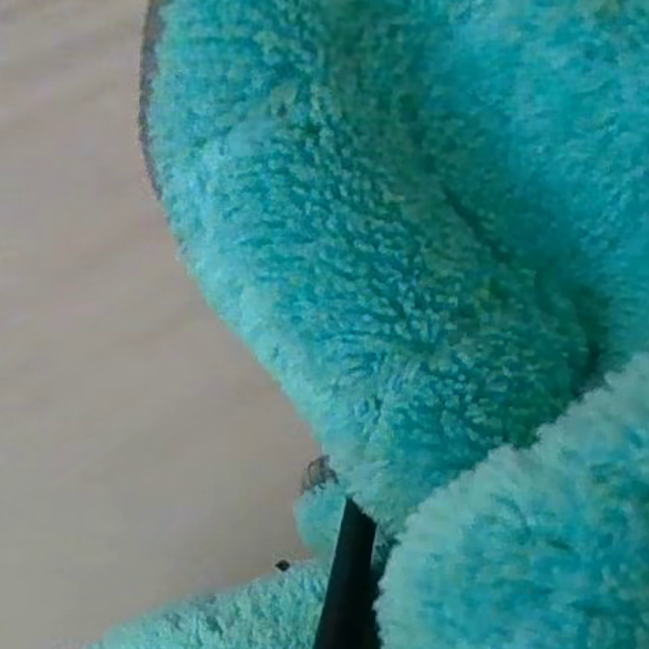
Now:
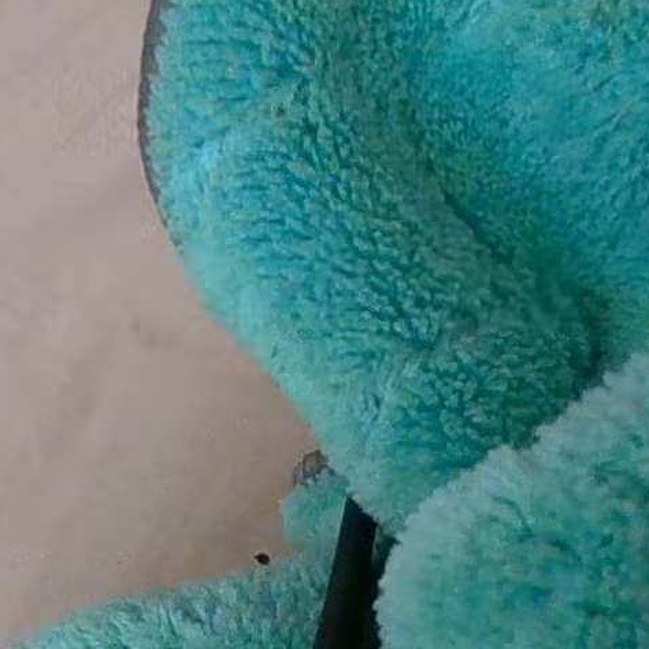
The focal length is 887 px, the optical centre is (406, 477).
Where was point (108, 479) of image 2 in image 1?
out of view
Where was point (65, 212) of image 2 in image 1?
out of view
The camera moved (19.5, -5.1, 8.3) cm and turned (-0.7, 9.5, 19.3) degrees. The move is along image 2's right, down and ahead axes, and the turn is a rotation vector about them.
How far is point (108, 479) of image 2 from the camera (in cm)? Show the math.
Match in image 1: out of view, so can't triangulate
Depth ≈ 15.0 cm
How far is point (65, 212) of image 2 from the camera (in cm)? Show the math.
Match in image 1: out of view, so can't triangulate
Depth ≈ 16.9 cm
